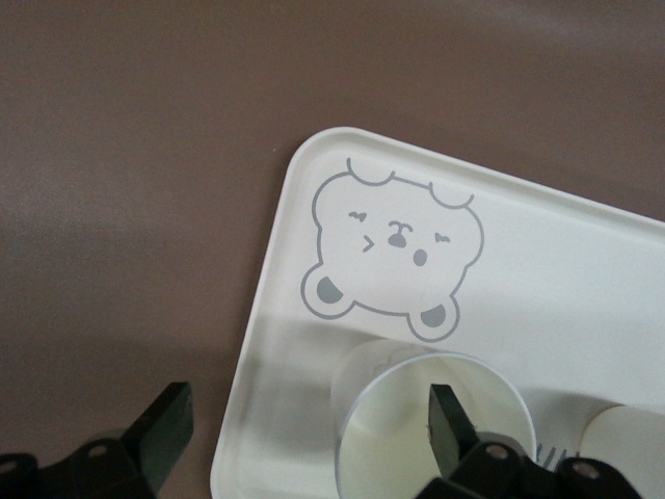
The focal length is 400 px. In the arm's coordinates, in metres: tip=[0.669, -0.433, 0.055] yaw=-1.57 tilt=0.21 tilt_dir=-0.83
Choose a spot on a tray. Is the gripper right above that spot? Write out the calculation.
Tray: at (402, 241)
Going straight down, the gripper lands at: (300, 374)
Error right in the image ≈ 0.059 m
Error up in the image ≈ 0.072 m
Image right, in the arm's axes = (cos(yaw), sin(yaw)) = (cos(-1.57), sin(-1.57)) = (0.001, -1.000)
Image up, in the arm's axes = (-sin(yaw), cos(yaw)) = (1.000, 0.001)
Move = error right · image right + error up · image up = 0.059 · (0.001, -1.000) + 0.072 · (1.000, 0.001) = (0.072, -0.059) m
New position = tip + move = (0.669, -0.433) + (0.072, -0.059) = (0.741, -0.492) m
Length of the move = √(0.072² + (-0.059)²) = 0.093 m
Lined up (within 0.02 m)? 0.093 ≥ 0.02, so no
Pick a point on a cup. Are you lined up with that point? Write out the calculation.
Cup: at (391, 446)
Going straight down, the gripper lands at: (300, 374)
Error right in the image ≈ 0.050 m
Error up in the image ≈ -0.042 m
Image right, in the arm's axes = (cos(yaw), sin(yaw)) = (cos(-1.57), sin(-1.57)) = (0.001, -1.000)
Image up, in the arm's axes = (-sin(yaw), cos(yaw)) = (1.000, 0.001)
Move = error right · image right + error up · image up = 0.050 · (0.001, -1.000) + (-0.042) · (1.000, 0.001) = (-0.042, -0.050) m
New position = tip + move = (0.669, -0.433) + (-0.042, -0.050) = (0.627, -0.483) m
Length of the move = √((-0.042)² + (-0.050)²) = 0.065 m
Lined up (within 0.02 m)? 0.065 ≥ 0.02, so no
